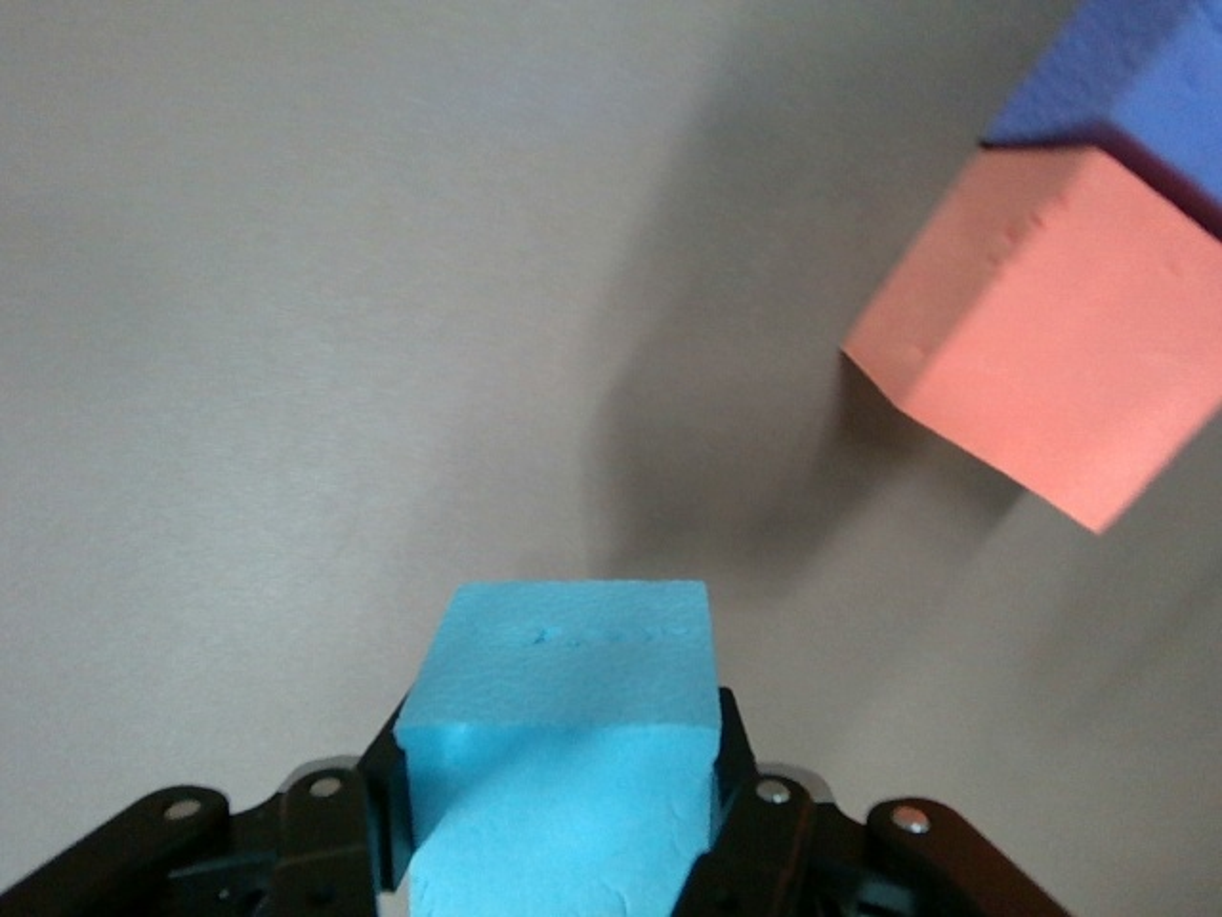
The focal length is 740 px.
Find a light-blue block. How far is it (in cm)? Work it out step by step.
Location: (558, 730)
Edges: (405, 748), (716, 748)
Apparent span = 716 - 405 = 311 px
Physical span: about 5.6 cm
Depth = focal length * physical span / apparent span = 740 * 5.6 / 311 = 13.3 cm
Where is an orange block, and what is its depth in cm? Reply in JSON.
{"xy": [1045, 325], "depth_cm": 15.6}
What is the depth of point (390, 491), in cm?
23.4
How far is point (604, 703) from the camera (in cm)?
13.9
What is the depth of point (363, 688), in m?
0.264
